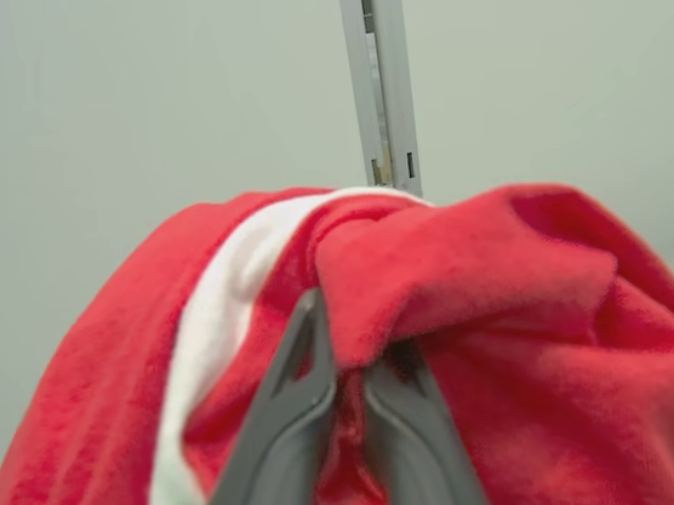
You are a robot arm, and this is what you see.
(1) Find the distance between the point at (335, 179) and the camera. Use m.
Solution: 0.766 meters
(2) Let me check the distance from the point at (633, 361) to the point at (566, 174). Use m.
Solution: 0.911 meters
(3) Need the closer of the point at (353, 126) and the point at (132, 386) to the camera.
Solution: The point at (132, 386)
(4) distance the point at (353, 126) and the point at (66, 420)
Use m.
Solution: 0.699 meters
